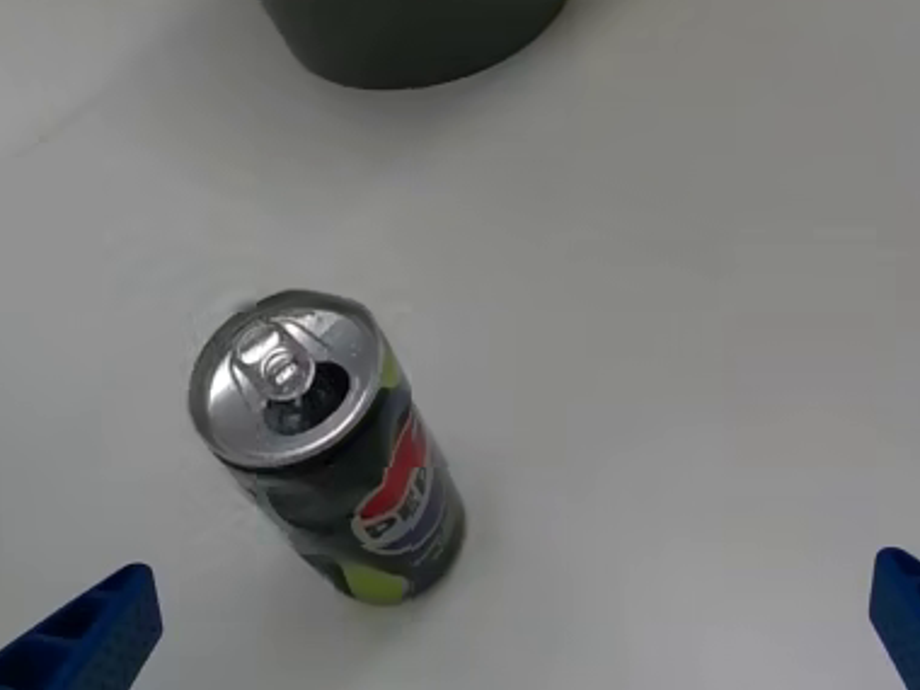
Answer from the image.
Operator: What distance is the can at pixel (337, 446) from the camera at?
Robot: It's roughly 23.2 centimeters from the lens.
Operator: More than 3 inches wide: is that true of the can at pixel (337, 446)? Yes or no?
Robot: no
